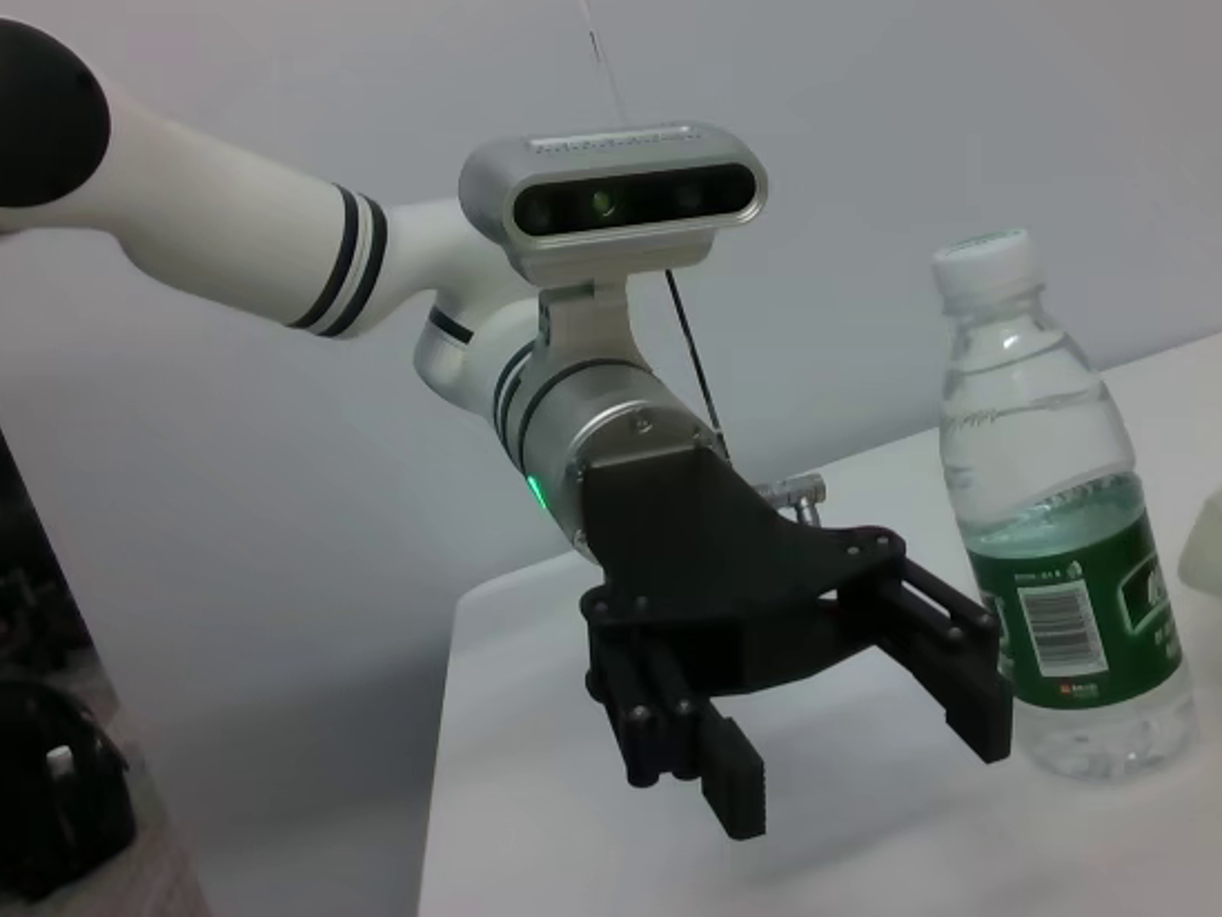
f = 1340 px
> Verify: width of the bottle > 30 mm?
yes
